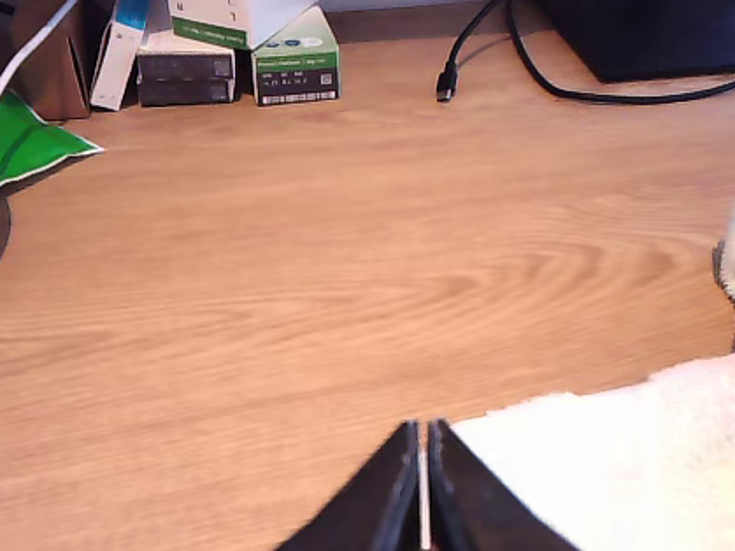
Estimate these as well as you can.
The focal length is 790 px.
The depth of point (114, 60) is 45 centimeters.
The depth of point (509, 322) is 32 centimeters.
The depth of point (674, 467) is 26 centimeters.
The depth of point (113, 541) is 24 centimeters.
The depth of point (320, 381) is 29 centimeters.
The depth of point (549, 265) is 34 centimeters.
